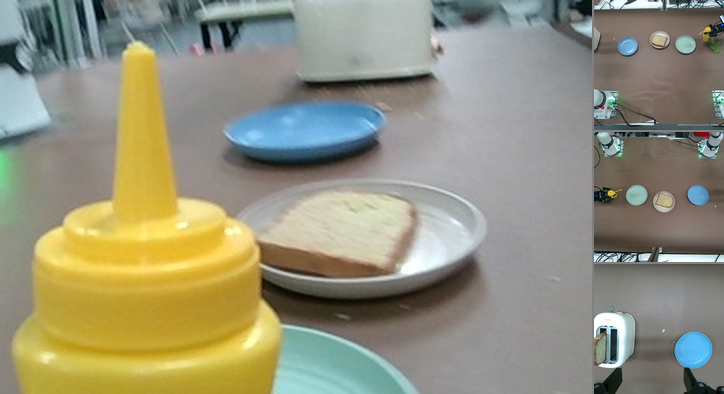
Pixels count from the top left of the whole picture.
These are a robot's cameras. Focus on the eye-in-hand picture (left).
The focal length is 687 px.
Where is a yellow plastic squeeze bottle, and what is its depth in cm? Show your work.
Pixel: (145, 391)
Opposite edges: (33, 300), (280, 347)
Size in pixels = √((280 − 33)² + (347 − 300)²) = 251 px
Real size ≈ 3.7 cm
Distance = focal length × real size ÷ size in pixels = 687 × 3.7 ÷ 251 = 10.1 cm
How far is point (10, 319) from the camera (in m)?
0.522
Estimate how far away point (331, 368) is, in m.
0.391
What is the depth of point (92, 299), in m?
0.094
